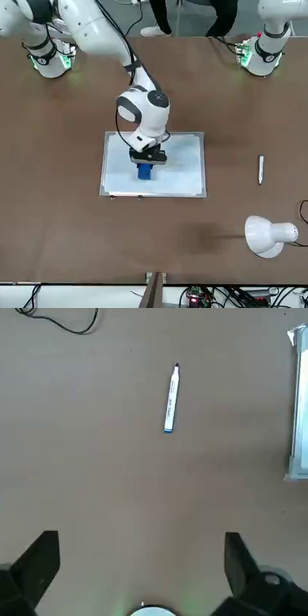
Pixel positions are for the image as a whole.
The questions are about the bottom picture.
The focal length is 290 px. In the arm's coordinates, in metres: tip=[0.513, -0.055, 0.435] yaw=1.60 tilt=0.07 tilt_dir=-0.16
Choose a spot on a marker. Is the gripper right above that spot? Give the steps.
Marker: pixel (172, 398)
Going straight down, the gripper lands at: (160, 428)
Gap right in the picture ~ 0.024 m
Gap up in the picture ~ 0.058 m
Picture right, in the arm's axes = (cos(yaw), sin(yaw)) = (cos(1.60), sin(1.60)) = (-0.029, 1.000)
Picture up, in the arm's axes = (-sin(yaw), cos(yaw)) = (-1.000, -0.029)
Move = gap right * picture right + gap up * picture up = 0.024 * (-0.029, 1.000) + 0.058 * (-1.000, -0.029) = (-0.059, 0.022) m
Target = tip + move = (0.513, -0.055) + (-0.059, 0.022) = (0.454, -0.033) m
Distance to move = sqrt((-0.059)**2 + 0.022**2) = 0.063 m
Lined up (within 0.02 m)? 0.063 >= 0.02, so no
